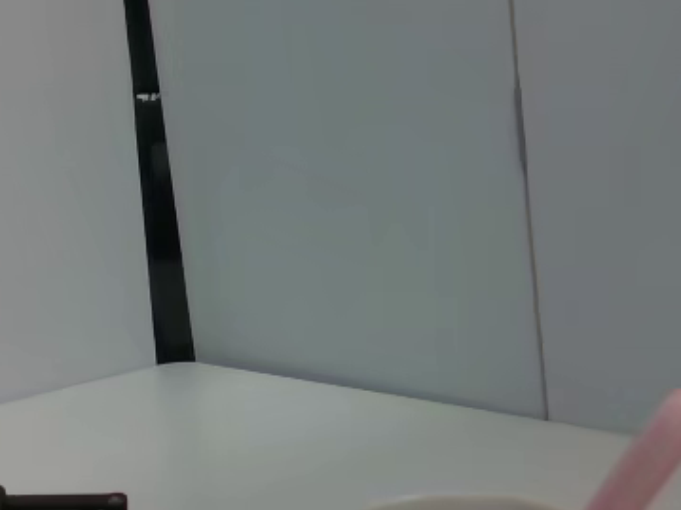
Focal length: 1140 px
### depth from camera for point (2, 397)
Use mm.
895

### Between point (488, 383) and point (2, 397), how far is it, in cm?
39.2

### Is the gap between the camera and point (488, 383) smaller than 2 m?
Yes.

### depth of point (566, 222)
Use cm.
67.7

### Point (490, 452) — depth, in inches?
25.6

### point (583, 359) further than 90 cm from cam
No.

